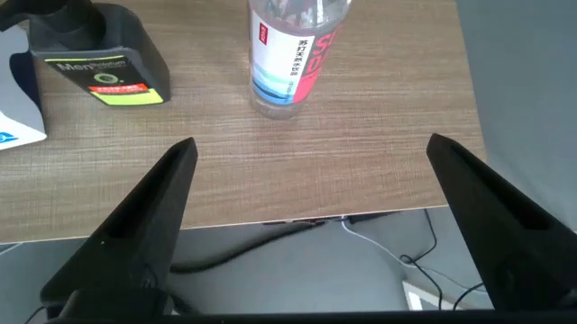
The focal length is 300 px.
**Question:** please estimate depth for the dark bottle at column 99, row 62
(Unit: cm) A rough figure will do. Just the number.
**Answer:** 20

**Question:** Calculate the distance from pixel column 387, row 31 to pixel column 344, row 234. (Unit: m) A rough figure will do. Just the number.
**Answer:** 0.85

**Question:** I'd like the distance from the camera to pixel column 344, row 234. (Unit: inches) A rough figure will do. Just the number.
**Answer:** 42

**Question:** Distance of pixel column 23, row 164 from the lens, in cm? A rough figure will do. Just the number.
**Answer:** 26

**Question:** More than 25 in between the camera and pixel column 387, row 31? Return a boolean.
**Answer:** False

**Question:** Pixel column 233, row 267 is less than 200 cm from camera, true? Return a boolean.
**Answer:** True

